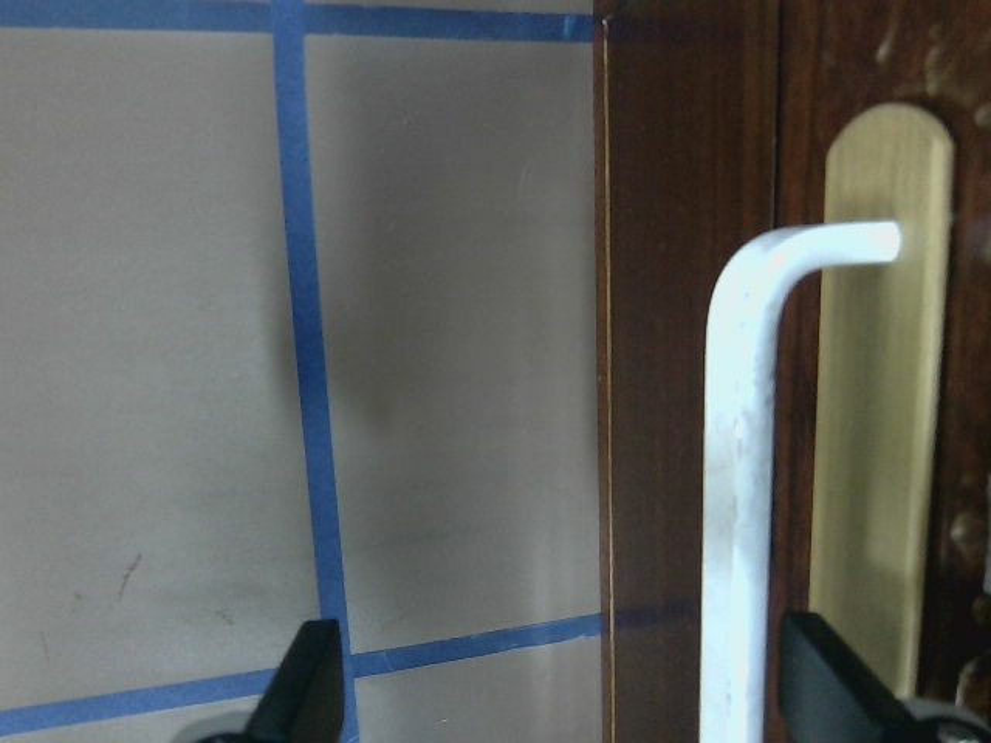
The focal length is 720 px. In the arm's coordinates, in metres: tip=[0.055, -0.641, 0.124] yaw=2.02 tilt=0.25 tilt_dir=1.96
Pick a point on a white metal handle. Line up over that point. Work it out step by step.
White metal handle: at (754, 282)
Where the gripper would land: (454, 481)
Error right in the picture ≈ 0.027 m
Error up in the picture ≈ 0.076 m
Picture right, in the arm's axes = (cos(yaw), sin(yaw)) = (cos(2.02), sin(2.02)) = (-0.434, 0.901)
Picture up, in the arm's axes = (-sin(yaw), cos(yaw)) = (-0.901, -0.434)
Move = error right * picture right + error up * picture up = 0.027 * (-0.434, 0.901) + 0.076 * (-0.901, -0.434) = (-0.080, -0.009) m
New position = tip + move = (0.055, -0.641) + (-0.080, -0.009) = (-0.025, -0.650) m
Length of the move = sqrt((-0.080)^2 + (-0.009)^2) = 0.081 m
Lined up before the move (within 0.02 m)? 0.081 >= 0.02, so no
